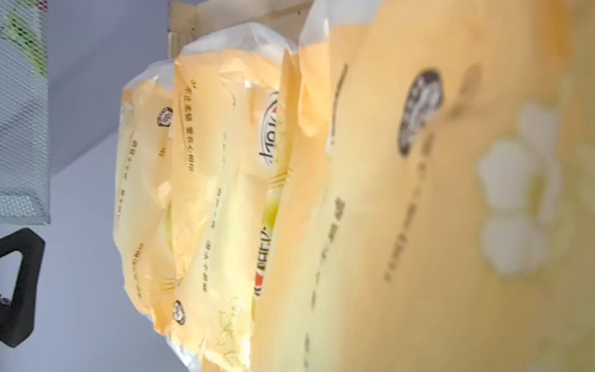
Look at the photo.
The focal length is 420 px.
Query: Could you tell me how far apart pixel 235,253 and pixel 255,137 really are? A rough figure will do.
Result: 4cm
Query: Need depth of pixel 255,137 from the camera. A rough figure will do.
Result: 16cm
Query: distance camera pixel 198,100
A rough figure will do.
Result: 19cm
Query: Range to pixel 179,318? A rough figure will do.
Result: 20cm
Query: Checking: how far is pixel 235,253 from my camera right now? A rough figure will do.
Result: 16cm
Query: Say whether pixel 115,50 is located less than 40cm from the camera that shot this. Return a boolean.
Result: false
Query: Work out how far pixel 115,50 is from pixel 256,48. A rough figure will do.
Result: 56cm
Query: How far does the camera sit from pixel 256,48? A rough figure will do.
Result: 16cm
